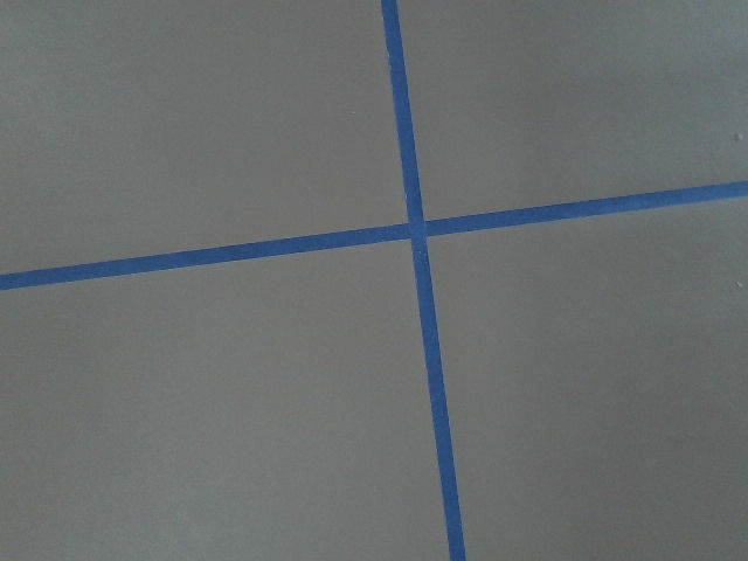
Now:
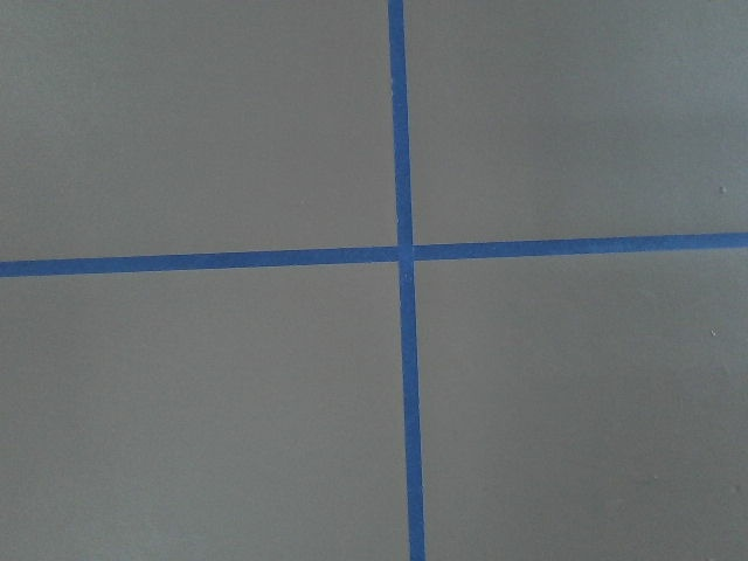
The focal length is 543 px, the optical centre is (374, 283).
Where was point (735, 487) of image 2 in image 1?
out of view
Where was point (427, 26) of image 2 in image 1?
out of view
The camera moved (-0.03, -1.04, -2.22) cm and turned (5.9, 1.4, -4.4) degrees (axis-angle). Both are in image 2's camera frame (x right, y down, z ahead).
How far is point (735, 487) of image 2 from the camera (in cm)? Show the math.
In image 1: out of view, so can't triangulate
Depth by eye ≈ 35.8 cm
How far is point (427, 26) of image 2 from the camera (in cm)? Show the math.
In image 1: out of view, so can't triangulate
Depth by eye ≈ 38.2 cm
